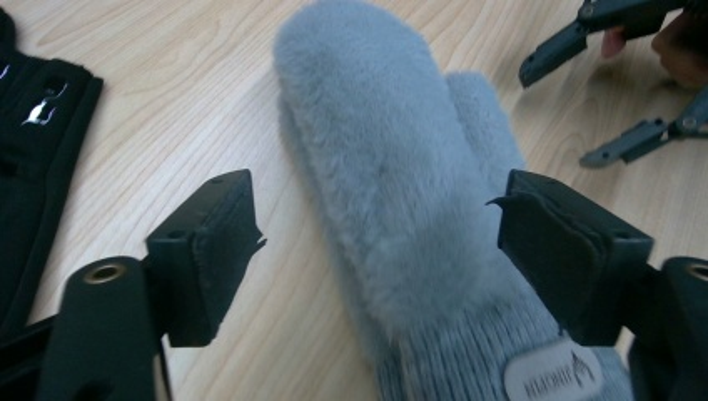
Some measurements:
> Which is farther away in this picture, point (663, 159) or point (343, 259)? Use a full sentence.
Of the two, point (663, 159) and point (343, 259), the farther is point (663, 159).
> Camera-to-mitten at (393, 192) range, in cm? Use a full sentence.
The distance from the camera to the mitten at (393, 192) is 15.2 cm.
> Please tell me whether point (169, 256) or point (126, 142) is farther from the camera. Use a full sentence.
Of point (169, 256) and point (126, 142), the more distant from the viewpoint is point (126, 142).
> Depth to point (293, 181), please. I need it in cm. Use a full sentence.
Seen from the camera, point (293, 181) lies at a depth of 20.0 cm.
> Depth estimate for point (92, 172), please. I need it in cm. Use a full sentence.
Seen from the camera, point (92, 172) lies at a depth of 18.5 cm.
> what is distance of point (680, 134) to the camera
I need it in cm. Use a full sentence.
The distance from the camera to point (680, 134) comes out to 18.1 cm.
